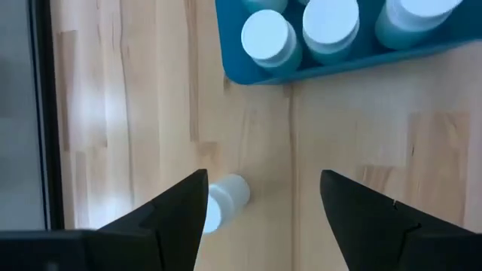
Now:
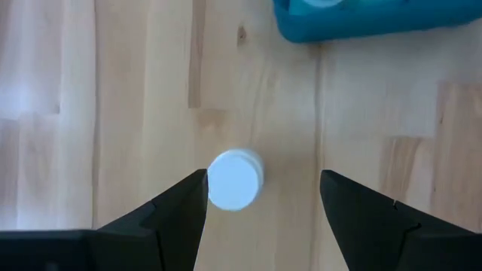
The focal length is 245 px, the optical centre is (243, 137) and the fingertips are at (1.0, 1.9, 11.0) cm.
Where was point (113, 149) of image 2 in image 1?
[142, 173]
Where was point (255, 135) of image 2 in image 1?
[242, 162]
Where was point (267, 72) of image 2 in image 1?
[249, 110]
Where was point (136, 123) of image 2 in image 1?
[156, 153]
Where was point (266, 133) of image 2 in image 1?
[250, 160]
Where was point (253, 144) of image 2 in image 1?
[240, 169]
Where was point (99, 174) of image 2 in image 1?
[134, 191]
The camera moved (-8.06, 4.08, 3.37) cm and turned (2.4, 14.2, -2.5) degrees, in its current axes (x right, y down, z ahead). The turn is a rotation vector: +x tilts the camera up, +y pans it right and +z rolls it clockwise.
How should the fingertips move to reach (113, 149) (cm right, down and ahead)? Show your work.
In image 1: (142, 173)
Lens distortion: small
Corrected for the turn = (142, 173) rotated by (-2.4, -14.2, 2.5) degrees = (58, 183)
Shift in x = 58 - 113 = -55 px
Pixels from centre = 58 - 243 = -185 px
Depth = (focal length * move right - pixels from centre * move ahead) / shift = (245 * (-8.06) - (-185) * 3.37) / (-55) = (-1974.7 - (-623.45)) / (-55) = -1351.25 / (-55) = 24.6 cm
Right of the camera = (x - centre x) * depth / focal length = (113 - 243) * 24.6 / 245 = -13.1 cm
Down from the camera = (y - centre y) * depth / focal length = (149 - 137) * 24.6 / 245 = 1.2 cm
Offset = (right, down, depth) - fingertips = (-13.1, 1.2, 24.6) - (1.0, 1.9, 11.0) = (-14.1, -0.7, 13.6) cm
If I closed now, would that point be between the fingertips? no
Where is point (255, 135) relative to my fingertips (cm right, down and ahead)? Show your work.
In image 1: (242, 162)
Lens distortion: small
Corrected for the turn = (242, 162) rotated by (-2.4, -14.2, 2.5) degrees = (178, 172)
Shift in x = 178 - 255 = -77 px
Pixels from centre = 178 - 243 = -65 px
Depth = (focal length * move right - pixels from centre * move ahead) / shift = (245 * (-8.06) - (-65) * 3.37) / (-77) = (-1974.7 - (-219.05)) / (-77) = -1755.65 / (-77) = 22.8 cm
Right of the camera = (x - centre x) * depth / focal length = (255 - 243) * 22.8 / 245 = 1.1 cm
Down from the camera = (y - centre y) * depth / focal length = (135 - 137) * 22.8 / 245 = -0.2 cm
Offset = (right, down, depth) - fingertips = (1.1, -0.2, 22.8) - (1.0, 1.9, 11.0) = (0.1, -2.1, 11.8) cm
If I closed now, would that point be between the fingertips? no
